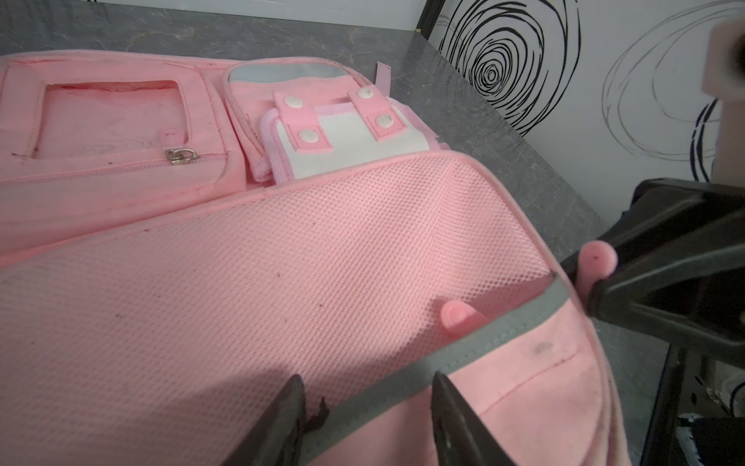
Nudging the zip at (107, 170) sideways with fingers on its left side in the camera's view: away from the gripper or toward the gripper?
toward the gripper
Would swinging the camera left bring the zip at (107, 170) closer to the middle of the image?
yes
